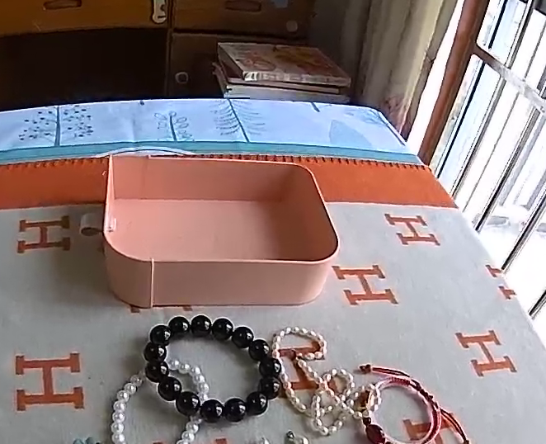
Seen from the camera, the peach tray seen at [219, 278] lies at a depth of 36.0 centimetres.
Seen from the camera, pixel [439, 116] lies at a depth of 114.5 centimetres.
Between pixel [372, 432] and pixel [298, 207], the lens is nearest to pixel [372, 432].
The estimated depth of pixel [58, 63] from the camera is 144.5 centimetres.
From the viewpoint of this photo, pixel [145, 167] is 43.5 centimetres away.
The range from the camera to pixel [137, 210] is 44.1 centimetres.
